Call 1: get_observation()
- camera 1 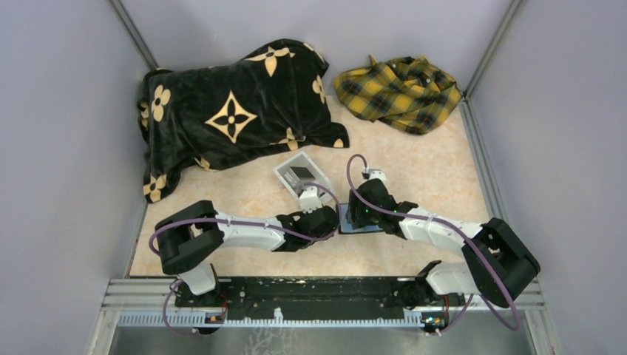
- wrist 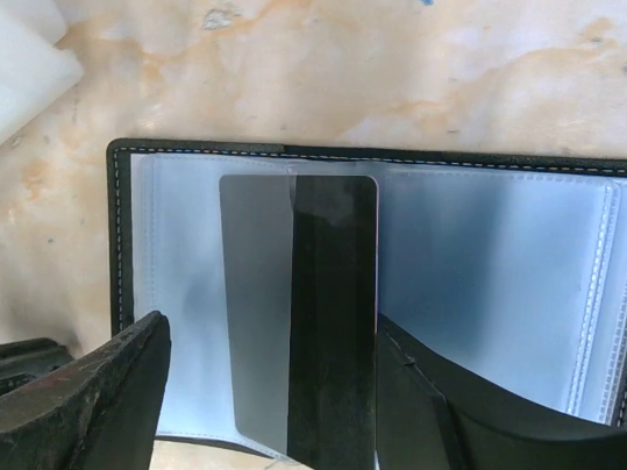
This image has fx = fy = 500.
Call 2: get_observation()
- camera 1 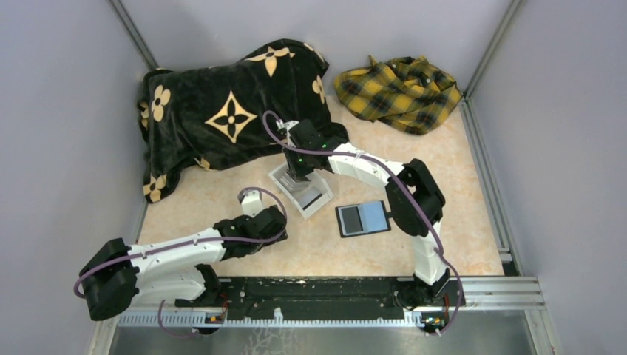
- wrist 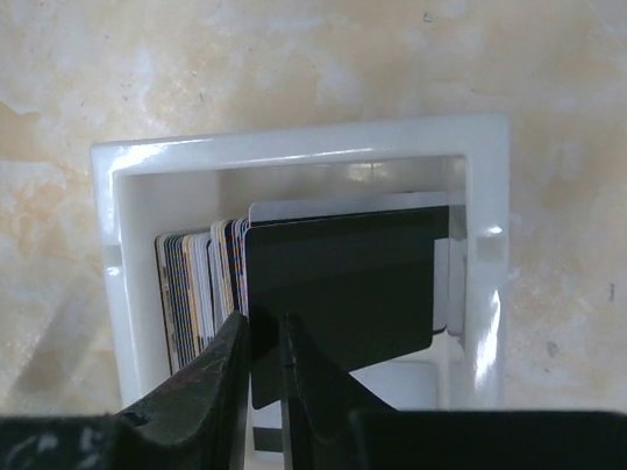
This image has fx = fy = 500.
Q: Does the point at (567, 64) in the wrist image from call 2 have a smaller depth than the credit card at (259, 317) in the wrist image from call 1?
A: No.
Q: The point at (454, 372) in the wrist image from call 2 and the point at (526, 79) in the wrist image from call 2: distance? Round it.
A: 12 centimeters.
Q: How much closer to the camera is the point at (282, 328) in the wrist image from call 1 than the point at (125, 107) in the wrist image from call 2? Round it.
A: 8 centimeters.
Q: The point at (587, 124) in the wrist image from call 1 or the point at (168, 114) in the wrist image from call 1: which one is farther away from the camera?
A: The point at (168, 114) in the wrist image from call 1.
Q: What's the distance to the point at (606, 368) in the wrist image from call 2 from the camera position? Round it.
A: 21 centimeters.
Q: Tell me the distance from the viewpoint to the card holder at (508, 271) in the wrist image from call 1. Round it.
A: 14 centimeters.
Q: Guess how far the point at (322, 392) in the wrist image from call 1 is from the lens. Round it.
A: 15 centimeters.
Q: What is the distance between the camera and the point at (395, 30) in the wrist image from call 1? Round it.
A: 14 centimeters.
